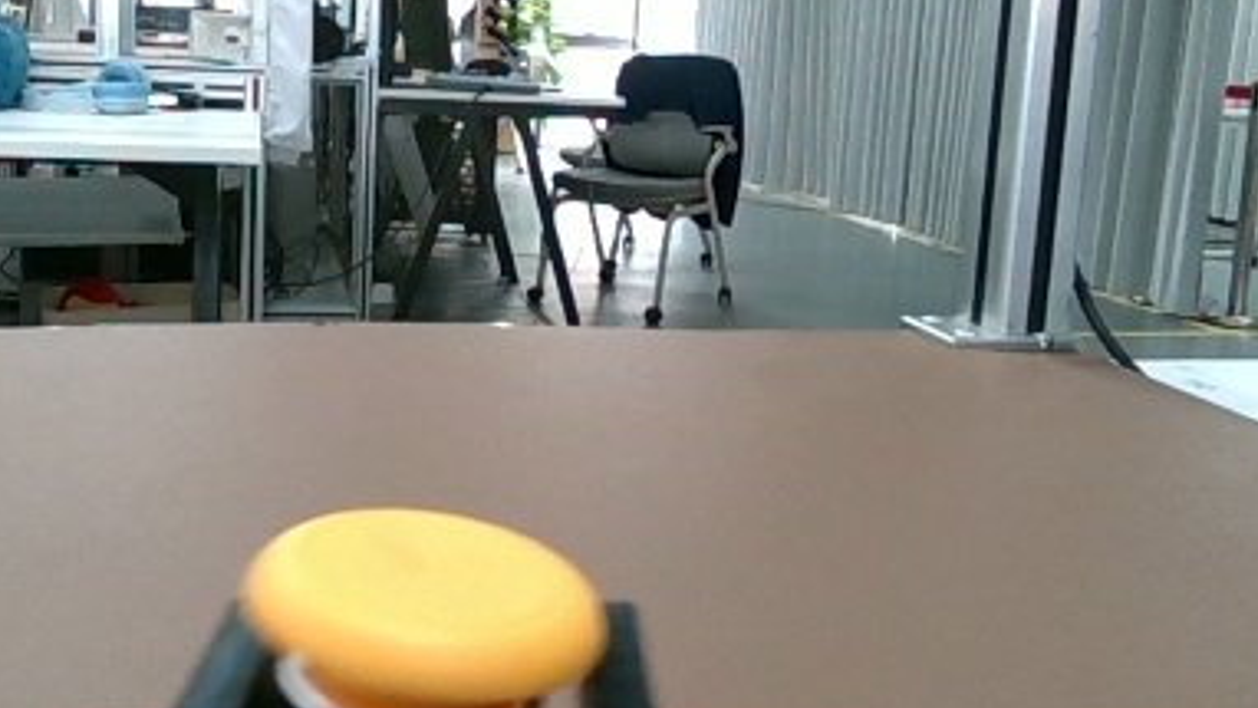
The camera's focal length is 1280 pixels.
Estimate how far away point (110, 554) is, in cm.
32.0
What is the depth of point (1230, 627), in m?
0.311
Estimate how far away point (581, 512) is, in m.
0.364
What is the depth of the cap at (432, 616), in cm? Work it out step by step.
Real size ≈ 3.7 cm
Opposite edges: (241, 610), (603, 622)
Size in the image = √((603 - 241)² + (622 - 610)²) = 362 px
Distance = focal length · real size / size in the image = 1280 · 3.7 / 362 = 13.1 cm
